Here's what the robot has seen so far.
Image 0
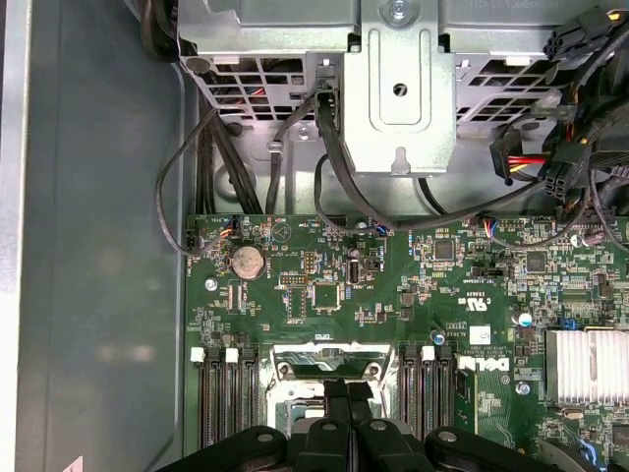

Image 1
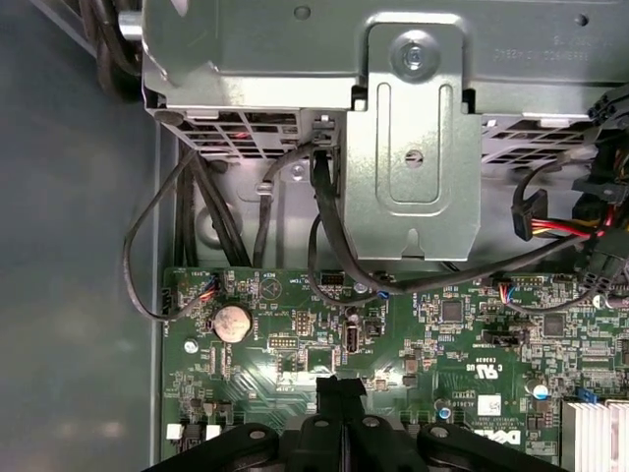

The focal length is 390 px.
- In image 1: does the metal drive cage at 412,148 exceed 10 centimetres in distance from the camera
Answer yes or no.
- Yes.
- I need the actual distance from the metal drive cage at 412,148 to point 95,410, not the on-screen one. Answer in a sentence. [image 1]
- The Euclidean distance from the metal drive cage at 412,148 to point 95,410 measures 16.1 centimetres.
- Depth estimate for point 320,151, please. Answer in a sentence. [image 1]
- The range from the camera to point 320,151 is 15.9 centimetres.
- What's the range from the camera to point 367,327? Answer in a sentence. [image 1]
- As far as I can tell, point 367,327 is 21.6 centimetres from the camera.
